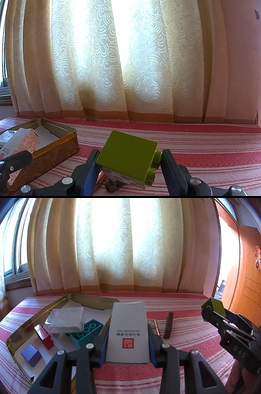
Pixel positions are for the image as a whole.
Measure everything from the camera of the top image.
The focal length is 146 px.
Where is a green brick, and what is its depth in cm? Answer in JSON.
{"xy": [128, 158], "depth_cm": 10.0}
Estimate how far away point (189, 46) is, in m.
0.385
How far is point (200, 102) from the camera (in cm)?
43.6
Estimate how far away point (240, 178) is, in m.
0.201
